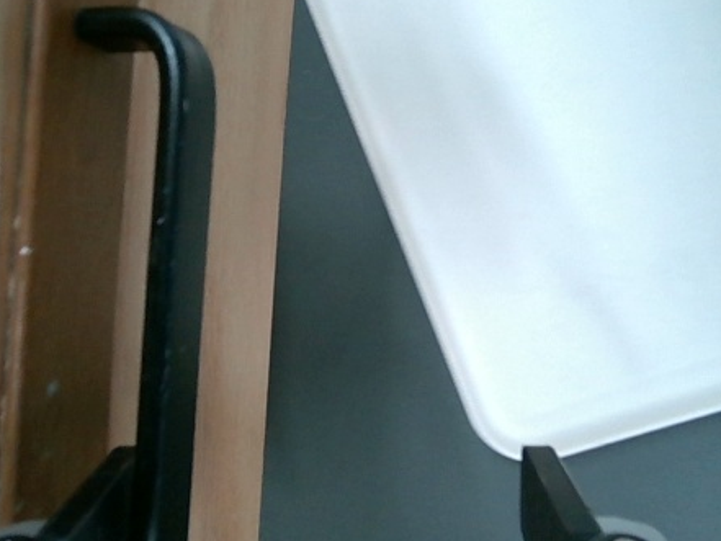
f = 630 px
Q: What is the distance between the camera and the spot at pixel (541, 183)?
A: 35.8 centimeters.
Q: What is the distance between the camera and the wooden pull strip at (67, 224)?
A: 14.6 centimeters.
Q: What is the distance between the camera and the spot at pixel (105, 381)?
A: 15.8 centimeters.
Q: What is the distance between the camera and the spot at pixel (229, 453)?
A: 20.4 centimeters.
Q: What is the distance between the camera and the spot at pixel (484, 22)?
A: 36.7 centimeters.
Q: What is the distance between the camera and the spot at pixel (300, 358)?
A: 41.7 centimeters.
